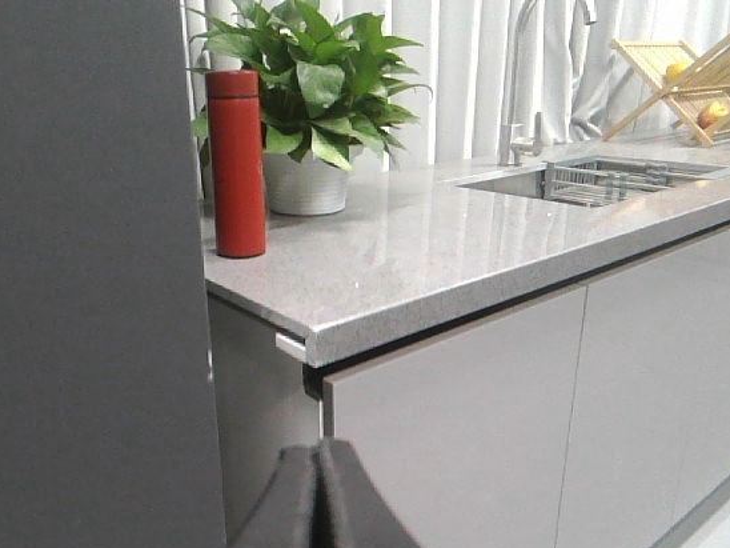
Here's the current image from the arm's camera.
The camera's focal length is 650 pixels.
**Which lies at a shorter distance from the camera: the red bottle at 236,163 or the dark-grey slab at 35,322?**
The dark-grey slab

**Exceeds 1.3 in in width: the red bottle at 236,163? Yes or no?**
Yes

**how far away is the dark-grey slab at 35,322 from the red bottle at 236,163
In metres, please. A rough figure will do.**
~0.49 m

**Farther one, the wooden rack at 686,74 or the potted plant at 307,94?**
The wooden rack

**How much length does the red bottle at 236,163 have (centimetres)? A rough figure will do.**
~24 cm

